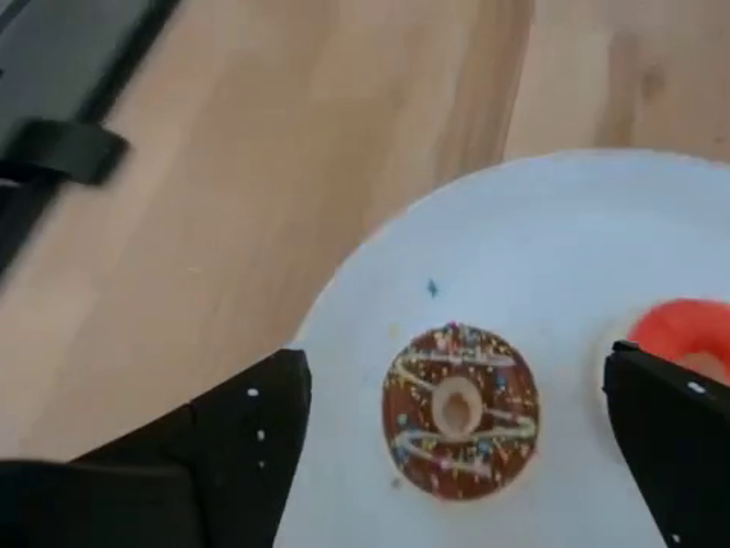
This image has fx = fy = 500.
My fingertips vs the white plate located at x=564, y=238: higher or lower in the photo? lower
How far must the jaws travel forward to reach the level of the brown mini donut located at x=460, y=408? approx. 17 millimetres
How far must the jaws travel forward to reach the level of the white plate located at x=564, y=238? approx. 51 millimetres
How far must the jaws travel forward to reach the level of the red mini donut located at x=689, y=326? approx. 24 millimetres
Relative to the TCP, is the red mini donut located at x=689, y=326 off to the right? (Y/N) Y
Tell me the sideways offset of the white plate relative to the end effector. 37 millimetres to the right
